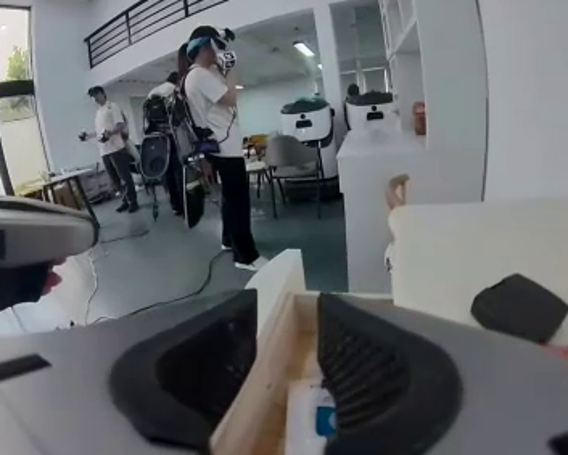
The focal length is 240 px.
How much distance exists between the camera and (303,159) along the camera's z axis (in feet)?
6.467

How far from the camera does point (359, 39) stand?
2.802m

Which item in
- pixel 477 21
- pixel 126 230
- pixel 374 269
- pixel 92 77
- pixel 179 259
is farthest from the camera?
pixel 92 77

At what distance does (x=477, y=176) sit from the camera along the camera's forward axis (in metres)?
0.787

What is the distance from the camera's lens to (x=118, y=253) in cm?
204.4

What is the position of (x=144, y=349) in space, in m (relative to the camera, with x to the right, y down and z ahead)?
(-0.039, 0.036, 0.062)

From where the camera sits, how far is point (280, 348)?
310 millimetres

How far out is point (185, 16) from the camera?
273.0 centimetres

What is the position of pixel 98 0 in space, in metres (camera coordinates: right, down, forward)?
(-3.894, -4.328, 2.858)

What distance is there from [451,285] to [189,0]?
15.089ft

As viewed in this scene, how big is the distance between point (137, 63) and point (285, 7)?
9.206 ft

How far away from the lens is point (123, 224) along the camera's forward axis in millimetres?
2710

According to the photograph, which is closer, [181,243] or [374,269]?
[374,269]

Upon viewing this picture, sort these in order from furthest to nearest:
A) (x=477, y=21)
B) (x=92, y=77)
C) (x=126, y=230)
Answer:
(x=92, y=77) → (x=126, y=230) → (x=477, y=21)

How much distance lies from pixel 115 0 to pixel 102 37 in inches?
30.57

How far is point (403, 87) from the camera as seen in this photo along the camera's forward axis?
4.013 ft

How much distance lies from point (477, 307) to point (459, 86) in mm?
887

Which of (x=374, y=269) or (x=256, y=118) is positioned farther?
(x=256, y=118)

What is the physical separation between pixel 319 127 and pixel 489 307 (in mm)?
2327

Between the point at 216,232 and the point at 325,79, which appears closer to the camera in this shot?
the point at 216,232

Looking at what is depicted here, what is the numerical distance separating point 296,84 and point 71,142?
14.664 ft

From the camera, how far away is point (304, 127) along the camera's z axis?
221.3 cm

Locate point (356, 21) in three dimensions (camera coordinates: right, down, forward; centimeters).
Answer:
(107.6, -298.9, 267.7)
